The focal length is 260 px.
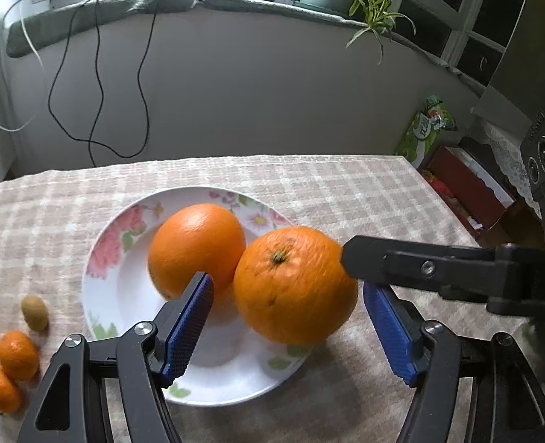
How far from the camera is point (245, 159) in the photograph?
1.082 ft

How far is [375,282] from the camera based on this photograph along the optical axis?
98 mm

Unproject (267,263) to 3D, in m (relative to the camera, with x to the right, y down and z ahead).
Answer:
(-0.003, 0.022, 0.139)

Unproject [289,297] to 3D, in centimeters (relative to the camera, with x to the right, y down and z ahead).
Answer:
(0.8, 3.8, 12.8)

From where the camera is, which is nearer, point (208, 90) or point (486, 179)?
point (208, 90)

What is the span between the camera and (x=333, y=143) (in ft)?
2.42

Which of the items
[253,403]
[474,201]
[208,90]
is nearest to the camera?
[253,403]

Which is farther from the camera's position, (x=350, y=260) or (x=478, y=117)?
(x=478, y=117)

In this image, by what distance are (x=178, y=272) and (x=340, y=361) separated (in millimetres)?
137

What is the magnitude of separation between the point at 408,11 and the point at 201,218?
5.869ft

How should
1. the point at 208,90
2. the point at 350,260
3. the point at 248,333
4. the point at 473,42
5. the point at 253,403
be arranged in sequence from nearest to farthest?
the point at 350,260 < the point at 253,403 < the point at 248,333 < the point at 208,90 < the point at 473,42

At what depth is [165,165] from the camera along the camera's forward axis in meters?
0.29

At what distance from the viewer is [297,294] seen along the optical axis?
12.8 centimetres

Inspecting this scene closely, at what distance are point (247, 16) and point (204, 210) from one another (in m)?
0.45

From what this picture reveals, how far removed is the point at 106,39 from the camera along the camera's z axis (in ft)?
1.05

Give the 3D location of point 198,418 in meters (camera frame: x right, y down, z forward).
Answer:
(-0.050, 0.129, 0.131)

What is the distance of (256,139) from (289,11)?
0.33m

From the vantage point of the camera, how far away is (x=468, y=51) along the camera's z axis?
1272mm

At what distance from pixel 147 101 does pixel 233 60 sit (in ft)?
0.65

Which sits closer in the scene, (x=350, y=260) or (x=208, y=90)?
(x=350, y=260)

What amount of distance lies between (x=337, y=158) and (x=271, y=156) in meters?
0.11

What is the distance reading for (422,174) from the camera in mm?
773

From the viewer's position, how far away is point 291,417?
144 millimetres
